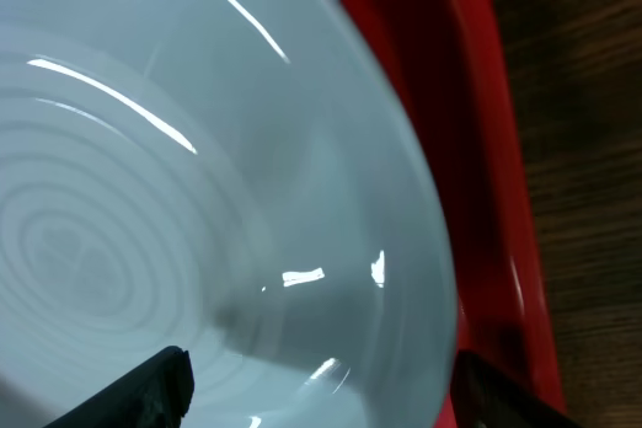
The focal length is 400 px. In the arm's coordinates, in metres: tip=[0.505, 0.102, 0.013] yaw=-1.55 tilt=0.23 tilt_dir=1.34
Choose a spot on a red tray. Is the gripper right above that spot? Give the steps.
Red tray: pixel (432, 37)
Going straight down, the gripper lands at: (325, 340)
Error right in the picture: about 0.020 m
Error up in the picture: about 0.073 m
Picture right, in the arm's axes = (cos(yaw), sin(yaw)) = (cos(-1.55), sin(-1.55)) = (0.021, -1.000)
Picture up, in the arm's axes = (-sin(yaw), cos(yaw)) = (1.000, 0.021)
Move = error right * picture right + error up * picture up = 0.020 * (0.021, -1.000) + 0.073 * (1.000, 0.021) = (0.073, -0.018) m
Target = tip + move = (0.505, 0.102) + (0.073, -0.018) = (0.578, 0.084) m
Length of the move = sqrt(0.073^2 + (-0.018)^2) = 0.075 m
Lined up (within 0.02 m)? 0.075 >= 0.02, so no
